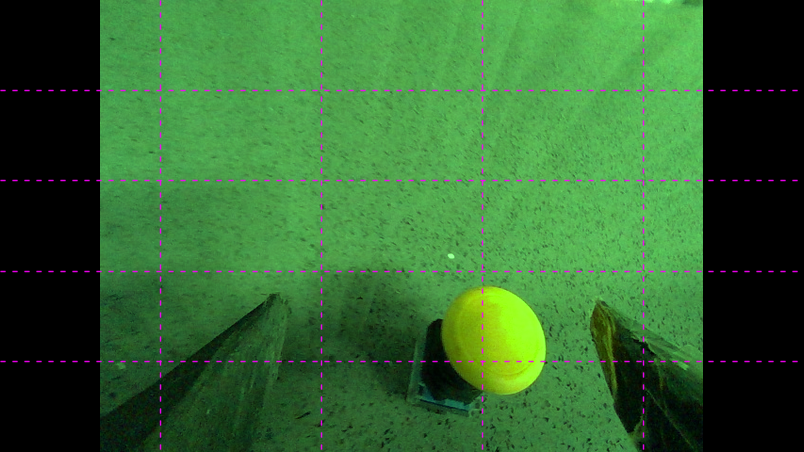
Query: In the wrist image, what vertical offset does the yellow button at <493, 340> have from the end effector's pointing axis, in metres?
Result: down by 0.028
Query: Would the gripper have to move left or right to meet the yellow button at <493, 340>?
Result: right
